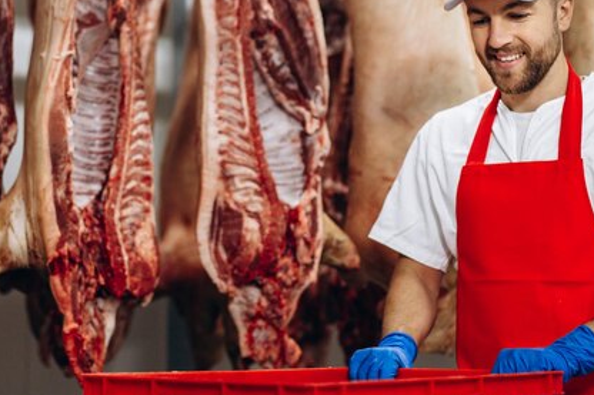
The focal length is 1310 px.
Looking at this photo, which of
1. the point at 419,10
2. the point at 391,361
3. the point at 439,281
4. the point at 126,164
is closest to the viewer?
the point at 391,361

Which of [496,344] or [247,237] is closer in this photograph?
[496,344]

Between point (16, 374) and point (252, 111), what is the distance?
114 centimetres

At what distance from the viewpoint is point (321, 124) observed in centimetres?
334

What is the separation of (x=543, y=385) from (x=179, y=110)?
80.3 inches

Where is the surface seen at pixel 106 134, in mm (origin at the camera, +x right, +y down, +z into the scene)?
(-449, -148, 3081)

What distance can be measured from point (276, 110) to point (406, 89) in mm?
515

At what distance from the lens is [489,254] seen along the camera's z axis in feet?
7.68

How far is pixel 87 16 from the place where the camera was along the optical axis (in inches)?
119

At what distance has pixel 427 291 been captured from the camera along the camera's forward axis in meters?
2.52

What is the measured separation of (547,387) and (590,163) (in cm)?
55

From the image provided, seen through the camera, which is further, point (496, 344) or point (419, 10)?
point (419, 10)

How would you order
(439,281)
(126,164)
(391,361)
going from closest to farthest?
(391,361), (439,281), (126,164)

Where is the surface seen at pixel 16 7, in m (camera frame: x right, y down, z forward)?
(-0.83, -0.56, 3.88)

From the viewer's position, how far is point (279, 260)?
3.19m

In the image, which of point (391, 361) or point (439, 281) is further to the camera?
point (439, 281)

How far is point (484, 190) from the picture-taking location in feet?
7.70

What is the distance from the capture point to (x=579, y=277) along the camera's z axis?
7.38ft

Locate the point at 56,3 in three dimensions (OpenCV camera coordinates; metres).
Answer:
(-0.54, -0.43, 2.90)

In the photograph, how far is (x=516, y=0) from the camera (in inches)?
90.1

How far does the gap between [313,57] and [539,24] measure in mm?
1113

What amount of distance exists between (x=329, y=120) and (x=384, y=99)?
0.29m

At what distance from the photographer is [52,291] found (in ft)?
9.25
